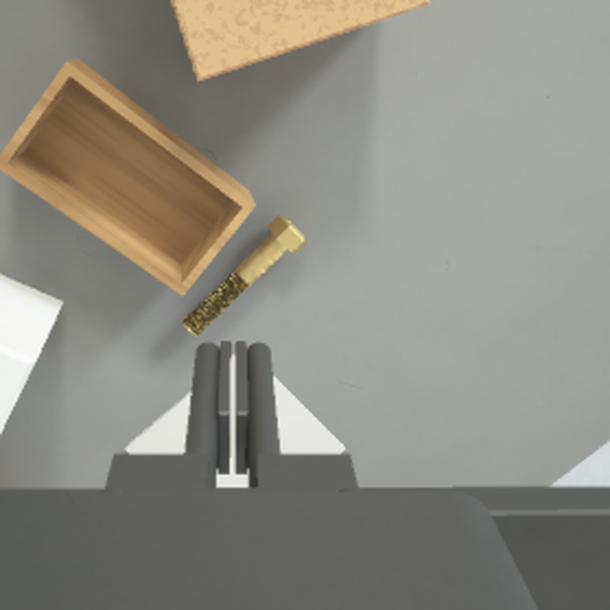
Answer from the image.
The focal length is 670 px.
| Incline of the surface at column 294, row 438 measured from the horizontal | 0° |
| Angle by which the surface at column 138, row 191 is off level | 0° |
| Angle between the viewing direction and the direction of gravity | 24° |
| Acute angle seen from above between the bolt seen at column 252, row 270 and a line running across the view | 43° |
